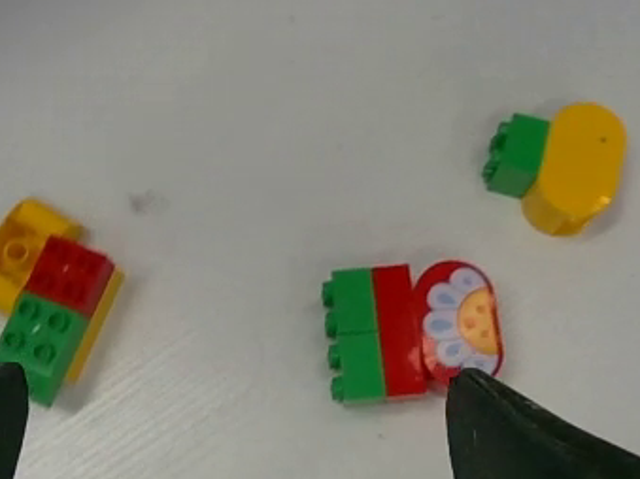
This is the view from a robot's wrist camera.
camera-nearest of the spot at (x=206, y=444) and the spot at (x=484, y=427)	The spot at (x=484, y=427)
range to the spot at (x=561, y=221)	38.4 cm
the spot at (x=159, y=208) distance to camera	40.0 cm
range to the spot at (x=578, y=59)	43.8 cm
